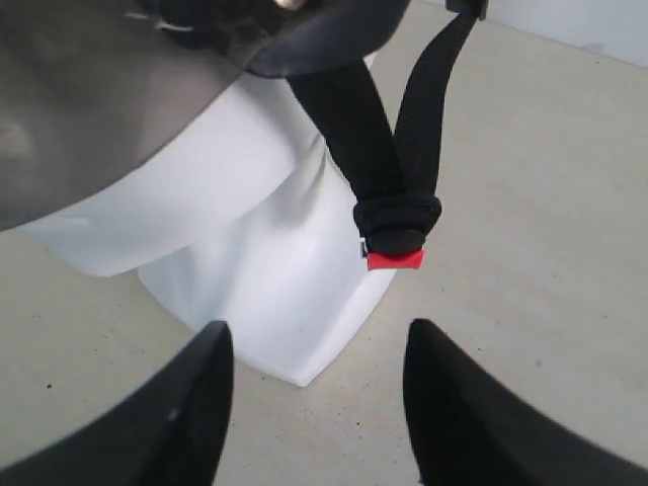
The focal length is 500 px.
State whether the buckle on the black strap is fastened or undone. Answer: It looks fastened.
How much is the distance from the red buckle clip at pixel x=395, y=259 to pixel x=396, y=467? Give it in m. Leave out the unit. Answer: 0.18
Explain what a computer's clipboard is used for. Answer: It temporarily holds copied or cut content so that it can be pasted somewhere else.
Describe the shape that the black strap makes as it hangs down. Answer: The strap hangs in a V shape, with its two sides meeting at the bottom.
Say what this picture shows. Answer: A glossy dark curved object with a black buckled strap hangs over a pale surface with a smooth white item beneath it, and two dark gripper fingers show at the bottom edge.
